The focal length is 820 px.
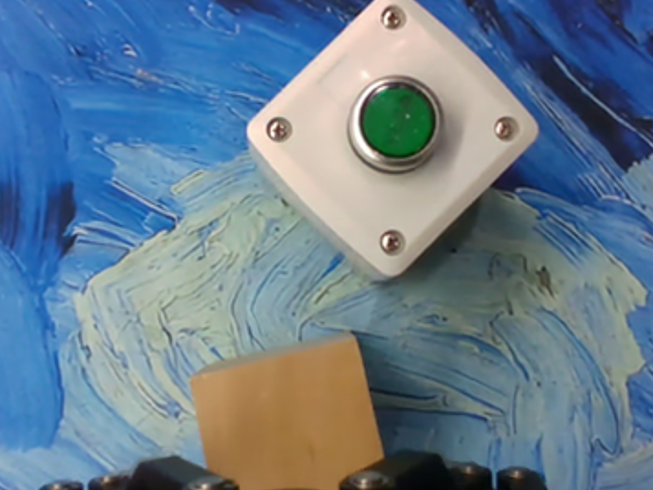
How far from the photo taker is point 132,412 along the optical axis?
1.070ft

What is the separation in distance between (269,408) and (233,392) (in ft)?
0.043

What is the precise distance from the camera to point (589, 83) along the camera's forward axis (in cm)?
34.3

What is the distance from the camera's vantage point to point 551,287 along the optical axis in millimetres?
336

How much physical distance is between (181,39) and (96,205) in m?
0.077

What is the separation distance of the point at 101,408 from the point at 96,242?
0.217 ft

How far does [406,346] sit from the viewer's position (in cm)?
33.3

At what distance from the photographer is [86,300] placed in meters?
0.329

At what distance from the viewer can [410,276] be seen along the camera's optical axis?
1.099ft

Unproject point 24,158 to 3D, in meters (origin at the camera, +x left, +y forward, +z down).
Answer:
(0.122, 0.332, -0.035)

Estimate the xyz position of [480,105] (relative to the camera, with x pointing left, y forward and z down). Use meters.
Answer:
(-0.050, 0.268, -0.045)

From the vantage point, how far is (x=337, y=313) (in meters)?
0.332

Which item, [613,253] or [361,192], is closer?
[361,192]

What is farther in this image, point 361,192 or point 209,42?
point 209,42

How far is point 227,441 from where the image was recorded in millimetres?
267

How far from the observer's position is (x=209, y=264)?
33.2 centimetres

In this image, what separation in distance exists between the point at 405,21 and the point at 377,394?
5.76 inches

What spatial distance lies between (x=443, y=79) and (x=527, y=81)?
89 mm

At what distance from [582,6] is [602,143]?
0.191 ft

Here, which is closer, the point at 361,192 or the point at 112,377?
the point at 361,192

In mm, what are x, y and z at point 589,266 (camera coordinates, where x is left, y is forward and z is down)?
(-106, 337, 8)
